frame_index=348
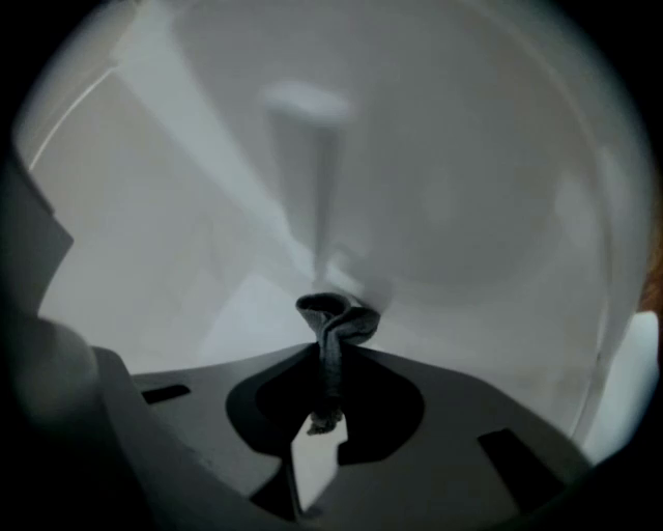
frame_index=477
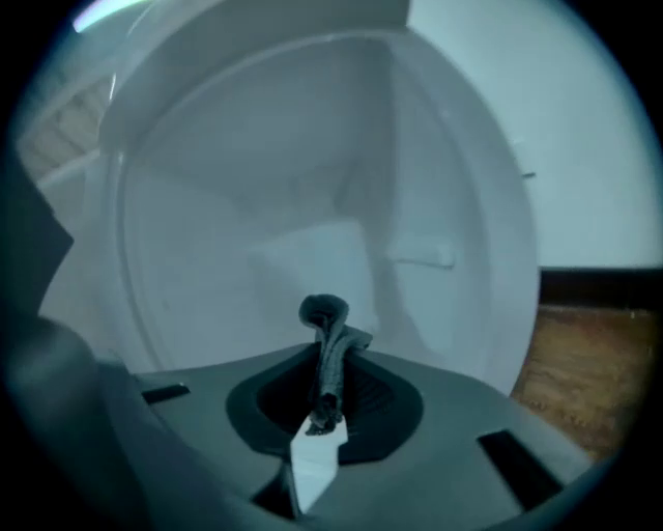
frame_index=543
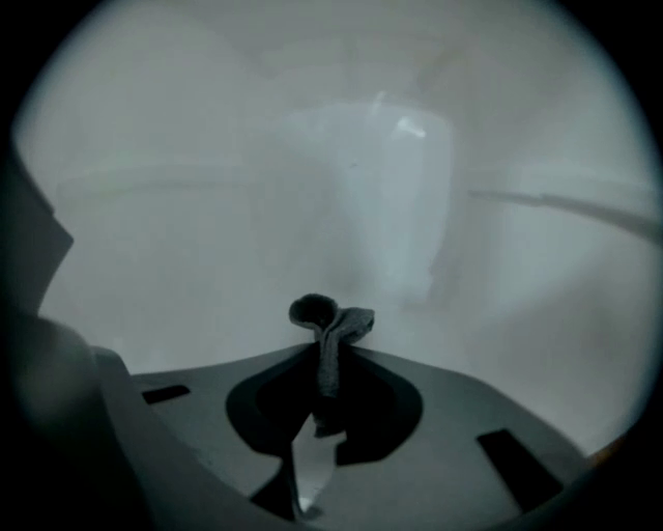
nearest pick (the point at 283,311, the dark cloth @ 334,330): The dark cloth @ 334,330.
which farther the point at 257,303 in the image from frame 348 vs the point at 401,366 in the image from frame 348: The point at 257,303 in the image from frame 348.
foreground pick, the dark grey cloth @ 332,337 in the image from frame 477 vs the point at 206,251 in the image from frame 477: The dark grey cloth @ 332,337 in the image from frame 477.
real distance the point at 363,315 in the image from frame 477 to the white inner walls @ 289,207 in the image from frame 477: 18.9 cm.
